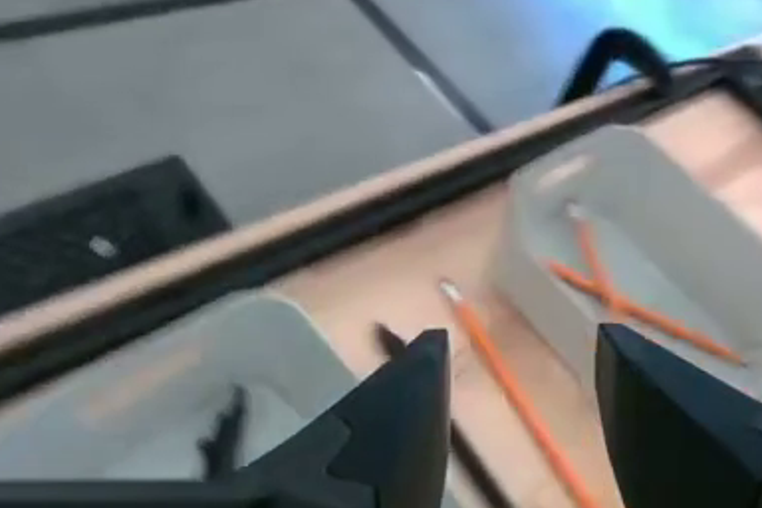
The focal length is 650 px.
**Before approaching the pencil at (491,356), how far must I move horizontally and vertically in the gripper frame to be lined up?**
The gripper should go 0.7 cm right and 14.7 cm down.

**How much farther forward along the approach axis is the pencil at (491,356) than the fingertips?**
Around 25.6 cm to go.

